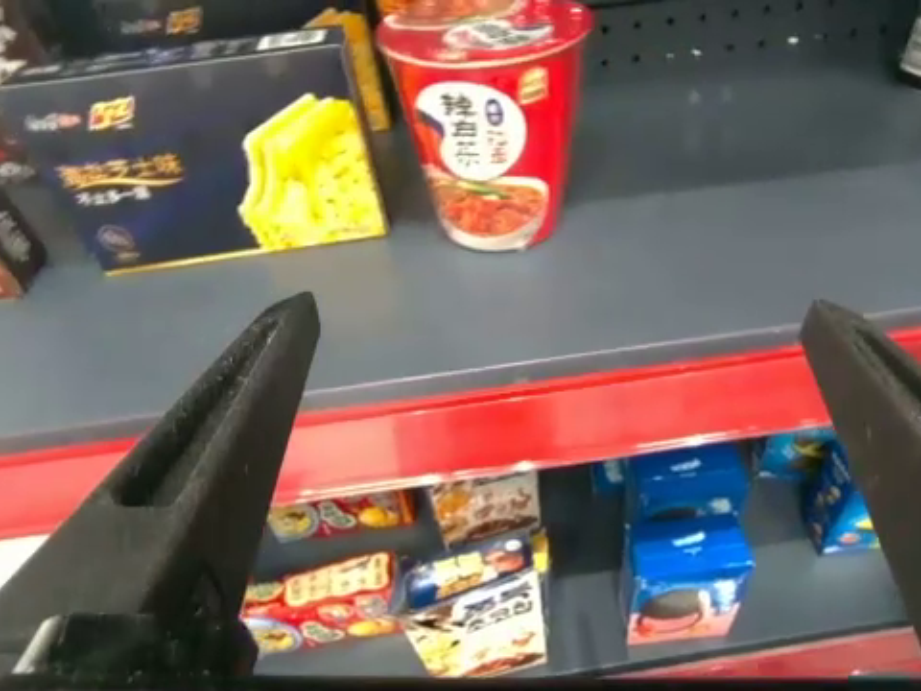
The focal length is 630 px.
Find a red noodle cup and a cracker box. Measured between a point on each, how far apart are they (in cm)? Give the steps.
Red noodle cup: at (482, 68), depth ≈ 25.9 cm
Cracker box: at (196, 142), depth ≈ 30.5 cm
Difference across the image ≈ 14.1 cm
Depth difference = 30.5 - 25.9 = 4.6 cm
Distance = √(difference across the image² + depth difference²) = √(14.1² + 4.6²) = 14.8 cm
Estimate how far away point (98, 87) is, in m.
0.28
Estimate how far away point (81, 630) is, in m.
0.06
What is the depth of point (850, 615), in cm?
58.4
